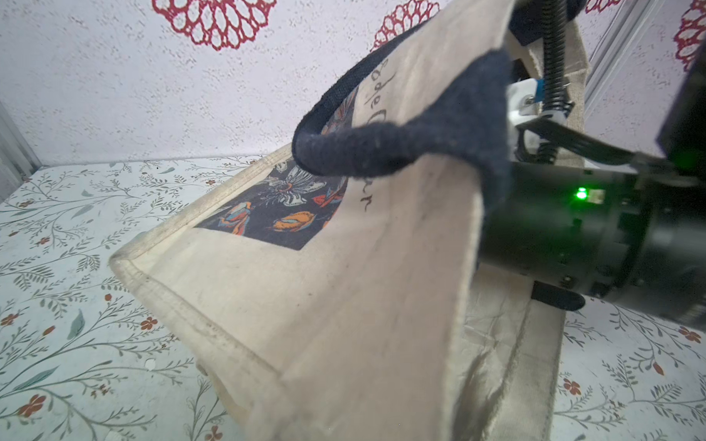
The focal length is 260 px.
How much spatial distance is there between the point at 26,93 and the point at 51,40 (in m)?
0.103

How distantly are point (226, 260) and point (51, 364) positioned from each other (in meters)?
0.254

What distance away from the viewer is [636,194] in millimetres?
100

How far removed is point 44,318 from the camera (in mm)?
237

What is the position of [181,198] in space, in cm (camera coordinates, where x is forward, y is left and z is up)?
(39.4, 27.6, 3.3)

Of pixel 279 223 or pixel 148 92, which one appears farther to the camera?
pixel 148 92

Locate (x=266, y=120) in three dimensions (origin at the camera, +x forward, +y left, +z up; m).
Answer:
(0.522, 0.181, 0.193)

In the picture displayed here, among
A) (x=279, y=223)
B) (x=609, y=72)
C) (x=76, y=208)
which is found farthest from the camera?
(x=609, y=72)

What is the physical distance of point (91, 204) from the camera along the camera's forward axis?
1.188ft

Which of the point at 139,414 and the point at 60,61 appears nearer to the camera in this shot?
the point at 139,414

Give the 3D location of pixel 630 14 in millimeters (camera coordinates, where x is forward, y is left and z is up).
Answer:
(584, -567, 397)

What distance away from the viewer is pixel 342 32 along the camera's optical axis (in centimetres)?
46.8

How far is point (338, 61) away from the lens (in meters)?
0.495

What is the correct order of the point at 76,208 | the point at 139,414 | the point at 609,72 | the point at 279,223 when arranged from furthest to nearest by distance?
the point at 609,72 > the point at 76,208 > the point at 139,414 > the point at 279,223

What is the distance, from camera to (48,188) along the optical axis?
14.89 inches

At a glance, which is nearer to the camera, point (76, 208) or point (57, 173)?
point (76, 208)

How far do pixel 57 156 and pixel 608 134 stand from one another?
1203mm

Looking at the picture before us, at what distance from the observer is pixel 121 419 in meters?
0.192

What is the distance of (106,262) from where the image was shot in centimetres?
29.2

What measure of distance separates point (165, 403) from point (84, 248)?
0.782ft

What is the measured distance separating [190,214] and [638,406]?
16.11 inches

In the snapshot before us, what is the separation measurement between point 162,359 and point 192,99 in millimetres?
428

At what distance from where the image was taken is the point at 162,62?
41.9cm
